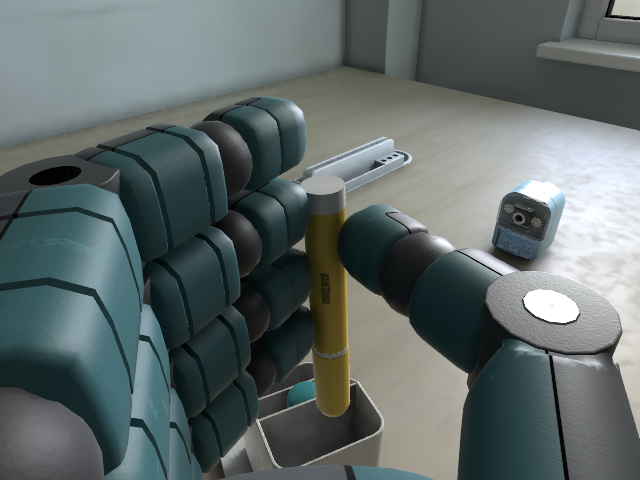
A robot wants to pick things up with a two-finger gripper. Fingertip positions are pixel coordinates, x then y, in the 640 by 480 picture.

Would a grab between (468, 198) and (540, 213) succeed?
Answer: No

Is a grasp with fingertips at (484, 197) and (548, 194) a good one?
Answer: No

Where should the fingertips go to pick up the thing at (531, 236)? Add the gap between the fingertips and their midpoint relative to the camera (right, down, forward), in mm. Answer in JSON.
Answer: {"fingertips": [[493, 205], [569, 220]], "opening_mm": 90, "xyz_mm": [265, -34, 580]}

